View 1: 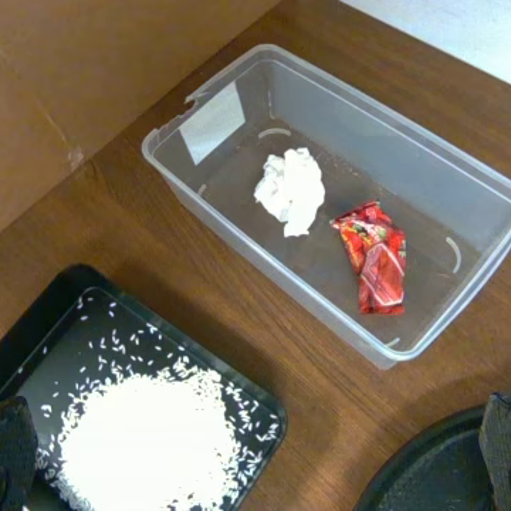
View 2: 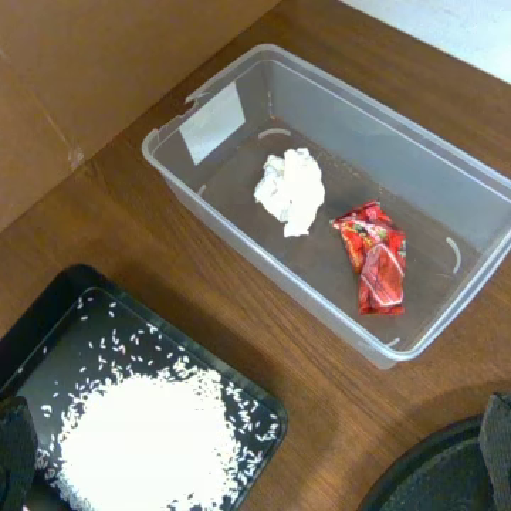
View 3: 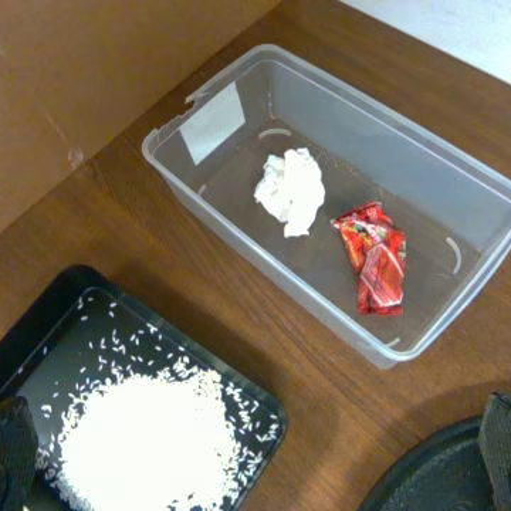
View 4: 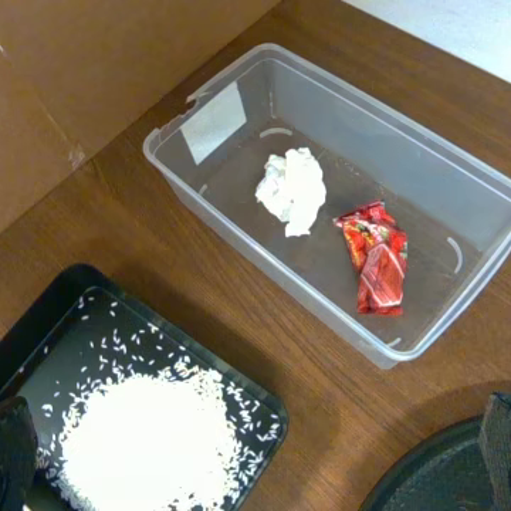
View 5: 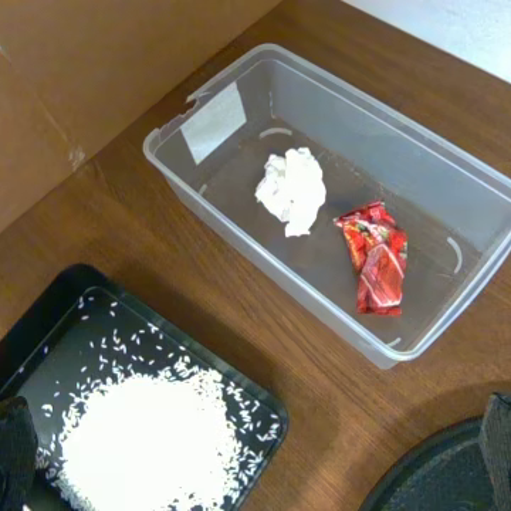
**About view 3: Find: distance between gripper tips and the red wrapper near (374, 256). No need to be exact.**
~0.36 m

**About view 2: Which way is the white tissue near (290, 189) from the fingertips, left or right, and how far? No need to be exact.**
Right by 0.03 m

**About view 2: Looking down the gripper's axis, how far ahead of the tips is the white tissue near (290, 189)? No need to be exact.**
~0.39 m

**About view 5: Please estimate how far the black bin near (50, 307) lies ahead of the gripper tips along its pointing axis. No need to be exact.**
~0.31 m

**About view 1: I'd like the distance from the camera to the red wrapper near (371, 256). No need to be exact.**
~0.44 m

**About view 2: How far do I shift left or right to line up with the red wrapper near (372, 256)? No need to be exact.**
Right by 0.10 m

